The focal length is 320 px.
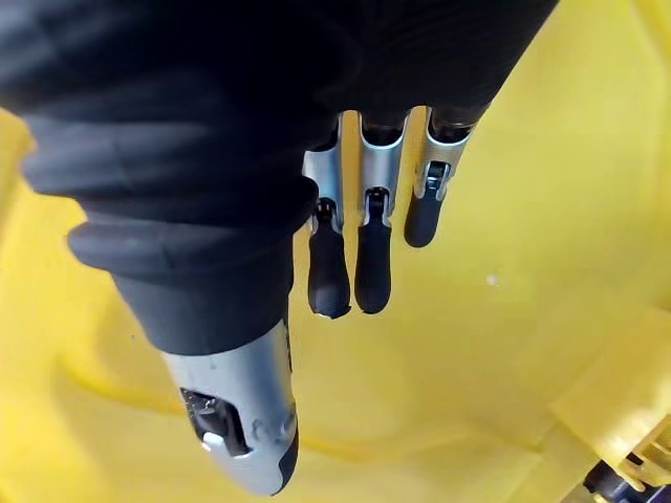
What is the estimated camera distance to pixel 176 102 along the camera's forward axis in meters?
0.044

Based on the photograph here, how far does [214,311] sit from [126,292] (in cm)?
1.7

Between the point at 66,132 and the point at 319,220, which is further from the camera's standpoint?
the point at 319,220

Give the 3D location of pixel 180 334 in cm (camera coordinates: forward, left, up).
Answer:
(6.4, 3.0, -1.4)

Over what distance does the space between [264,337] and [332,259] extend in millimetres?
55

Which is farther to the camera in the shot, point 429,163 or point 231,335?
point 429,163

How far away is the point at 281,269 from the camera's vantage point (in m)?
0.066

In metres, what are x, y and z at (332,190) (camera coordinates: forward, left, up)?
(0.116, -0.002, 0.027)

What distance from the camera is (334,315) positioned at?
123mm

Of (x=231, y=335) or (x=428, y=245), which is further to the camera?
(x=428, y=245)

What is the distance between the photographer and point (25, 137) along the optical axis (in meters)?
0.101

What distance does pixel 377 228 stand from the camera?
12.1cm

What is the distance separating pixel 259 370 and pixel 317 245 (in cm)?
5.8

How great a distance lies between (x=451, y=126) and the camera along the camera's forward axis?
3.94 inches

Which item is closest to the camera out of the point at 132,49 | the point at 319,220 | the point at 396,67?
the point at 132,49

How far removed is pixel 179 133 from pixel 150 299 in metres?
0.032

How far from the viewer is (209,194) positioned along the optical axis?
0.051 metres

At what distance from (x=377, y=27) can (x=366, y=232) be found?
0.249 ft

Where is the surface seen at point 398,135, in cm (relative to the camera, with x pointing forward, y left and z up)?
(11.1, -2.5, 4.5)

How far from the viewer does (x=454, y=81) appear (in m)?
0.067

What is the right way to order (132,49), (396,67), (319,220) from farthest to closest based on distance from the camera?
(319,220) > (396,67) > (132,49)

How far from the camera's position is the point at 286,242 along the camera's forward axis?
6.3 centimetres
